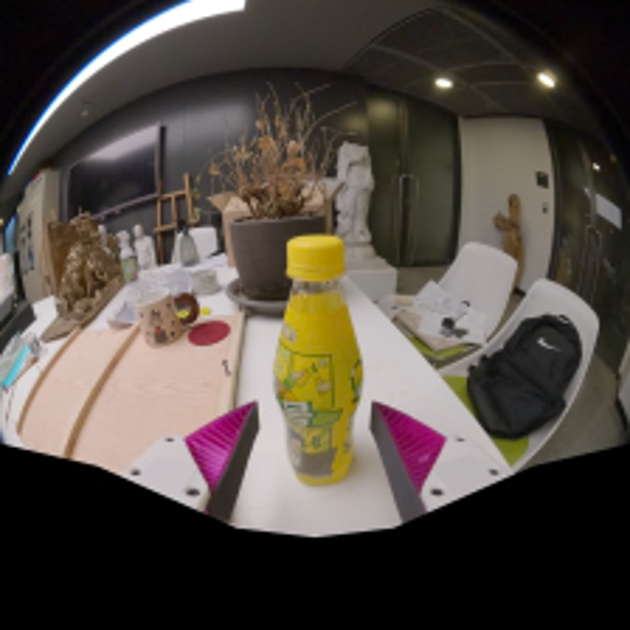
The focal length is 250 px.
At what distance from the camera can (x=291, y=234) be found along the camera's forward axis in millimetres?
471

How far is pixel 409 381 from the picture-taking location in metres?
0.342

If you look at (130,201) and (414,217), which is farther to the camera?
(414,217)

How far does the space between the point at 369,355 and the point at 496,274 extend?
0.953 m

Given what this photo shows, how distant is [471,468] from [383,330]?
0.411 meters

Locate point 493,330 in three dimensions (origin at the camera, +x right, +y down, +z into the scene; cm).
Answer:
(76.6, 7.0, 85.2)

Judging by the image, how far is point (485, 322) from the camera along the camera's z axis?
3.132 ft

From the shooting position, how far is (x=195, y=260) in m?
0.962

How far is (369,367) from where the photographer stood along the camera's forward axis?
37.8 centimetres

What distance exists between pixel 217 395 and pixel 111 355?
10.93 inches

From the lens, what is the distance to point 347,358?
14.4 cm

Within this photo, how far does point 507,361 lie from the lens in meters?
0.573

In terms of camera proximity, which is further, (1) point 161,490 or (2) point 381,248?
(2) point 381,248

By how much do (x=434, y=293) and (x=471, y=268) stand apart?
0.250 metres

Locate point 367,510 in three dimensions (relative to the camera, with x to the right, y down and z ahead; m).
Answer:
(0.050, 0.189, 0.175)

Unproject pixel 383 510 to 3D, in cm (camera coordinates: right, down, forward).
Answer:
(6.6, 19.0, 17.2)

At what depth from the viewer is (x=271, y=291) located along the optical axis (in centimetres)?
52.9

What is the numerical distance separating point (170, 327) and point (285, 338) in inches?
15.47

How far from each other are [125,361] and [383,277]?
2.159m

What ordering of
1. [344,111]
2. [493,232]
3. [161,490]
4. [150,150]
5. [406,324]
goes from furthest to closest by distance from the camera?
[493,232] > [344,111] > [150,150] > [406,324] > [161,490]

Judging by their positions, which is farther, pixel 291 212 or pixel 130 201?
pixel 130 201

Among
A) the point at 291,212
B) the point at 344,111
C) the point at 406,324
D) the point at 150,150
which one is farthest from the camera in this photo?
the point at 344,111

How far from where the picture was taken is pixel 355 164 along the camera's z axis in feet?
6.435
